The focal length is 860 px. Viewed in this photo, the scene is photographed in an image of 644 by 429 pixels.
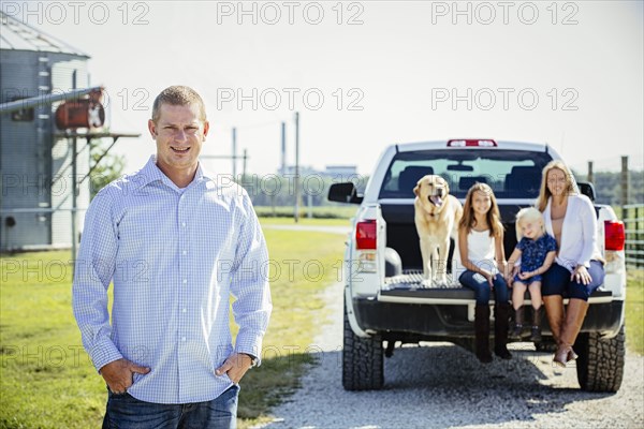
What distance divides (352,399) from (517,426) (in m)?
1.50

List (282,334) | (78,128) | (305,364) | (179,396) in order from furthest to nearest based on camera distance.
(78,128) > (282,334) > (305,364) > (179,396)

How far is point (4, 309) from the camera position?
45.5 ft

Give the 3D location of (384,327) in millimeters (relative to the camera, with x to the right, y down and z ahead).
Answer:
(493, 890, 6738)

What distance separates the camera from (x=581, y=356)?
734 centimetres

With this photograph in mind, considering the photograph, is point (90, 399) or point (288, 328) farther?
point (288, 328)

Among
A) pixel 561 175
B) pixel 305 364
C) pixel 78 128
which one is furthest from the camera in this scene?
pixel 78 128

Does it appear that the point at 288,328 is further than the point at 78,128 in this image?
No

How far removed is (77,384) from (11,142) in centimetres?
2707

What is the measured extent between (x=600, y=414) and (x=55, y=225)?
2920 cm

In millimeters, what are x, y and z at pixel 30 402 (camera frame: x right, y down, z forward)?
(-2340, 1513, 6887)

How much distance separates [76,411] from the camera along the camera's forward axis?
6.62m

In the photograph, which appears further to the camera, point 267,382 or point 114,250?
point 267,382

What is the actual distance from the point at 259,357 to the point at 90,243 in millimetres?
780

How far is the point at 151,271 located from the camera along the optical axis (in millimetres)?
3170

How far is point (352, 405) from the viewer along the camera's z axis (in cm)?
686

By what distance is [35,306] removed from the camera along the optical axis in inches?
559

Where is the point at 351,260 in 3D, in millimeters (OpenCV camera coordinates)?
(239, 369, 6934)

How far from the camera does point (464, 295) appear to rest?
6.53 m

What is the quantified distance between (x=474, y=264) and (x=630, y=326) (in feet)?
17.3

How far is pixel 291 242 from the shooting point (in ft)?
114

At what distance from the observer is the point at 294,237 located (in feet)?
130

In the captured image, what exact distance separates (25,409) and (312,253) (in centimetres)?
2157
